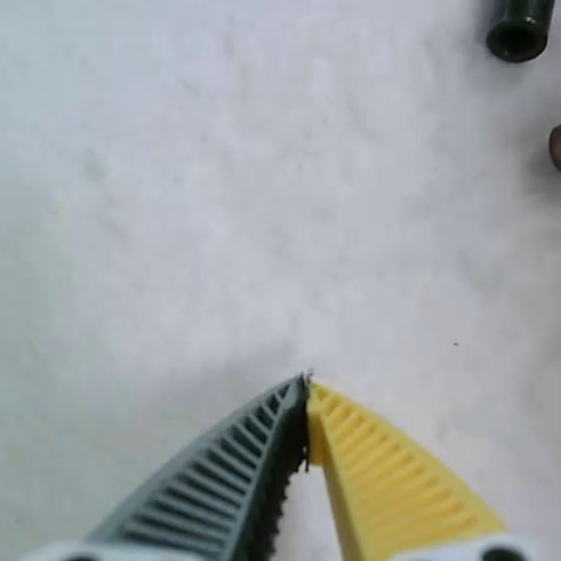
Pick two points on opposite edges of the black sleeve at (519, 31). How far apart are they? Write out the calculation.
Actual size ≈ 1.8 cm
Edges: (489, 31), (548, 31)
Size in the image = 548 − 489 = 59 px
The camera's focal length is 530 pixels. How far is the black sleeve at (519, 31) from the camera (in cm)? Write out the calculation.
Depth = focal length × actual size ÷ size in the image = 530 × 1.8 ÷ 59 = 16.2 cm
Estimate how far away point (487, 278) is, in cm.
15.2
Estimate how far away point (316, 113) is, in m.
0.167
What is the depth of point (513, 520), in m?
0.136
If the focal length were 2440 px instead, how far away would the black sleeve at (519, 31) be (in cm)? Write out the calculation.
Depth = focal length × actual size ÷ size in the image = 2440 × 1.8 ÷ 59 = 74.4 cm
